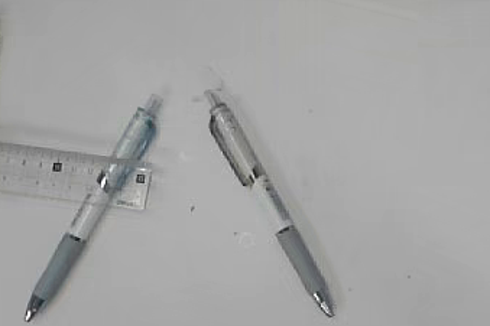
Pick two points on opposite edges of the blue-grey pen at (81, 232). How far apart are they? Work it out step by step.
True size ≈ 14.8 cm
Endpoints: (32, 317), (160, 98)
Apparent size = √((160 - 32)² + (317 - 98)²) = 254 px
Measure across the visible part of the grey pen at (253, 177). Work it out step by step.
True size ≈ 15.1 cm
Endpoints: (205, 91), (330, 316)
Apparent size = √((330 - 205)² + (316 - 91)²) = 257 px
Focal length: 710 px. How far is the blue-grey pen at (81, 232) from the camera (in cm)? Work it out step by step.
Distance from the camera = focal length × true size / apparent size = 710 × 14.8 / 254 = 41.4 cm
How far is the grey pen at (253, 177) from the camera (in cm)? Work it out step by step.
Distance from the camera = focal length × true size / apparent size = 710 × 15.1 / 257 = 41.7 cm
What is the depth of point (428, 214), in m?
0.400
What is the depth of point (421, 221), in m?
0.400
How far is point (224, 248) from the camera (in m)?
0.410
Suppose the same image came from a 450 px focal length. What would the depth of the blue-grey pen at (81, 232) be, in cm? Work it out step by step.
Distance from the camera = focal length × true size / apparent size = 450 × 14.8 / 254 = 26.2 cm
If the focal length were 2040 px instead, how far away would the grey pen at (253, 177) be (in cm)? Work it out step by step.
Distance from the camera = focal length × true size / apparent size = 2040 × 15.1 / 257 = 119.9 cm
